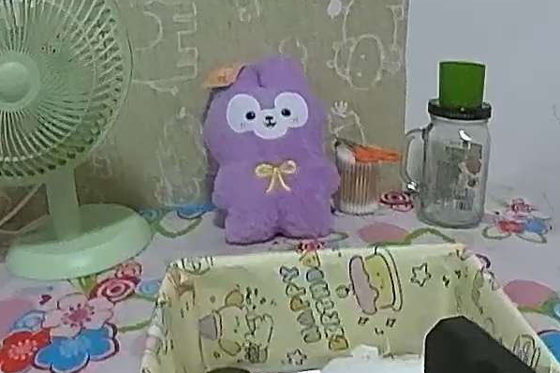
true width of the purple plush near (268, 125): 12.7 centimeters
dist the green desk fan near (18, 57) to the green lid near (460, 78): 43.9 centimeters
farther from lens, the purple plush near (268, 125) or the green desk fan near (18, 57): The purple plush
lens-to-green lid near (460, 78) distance: 58.7 centimeters
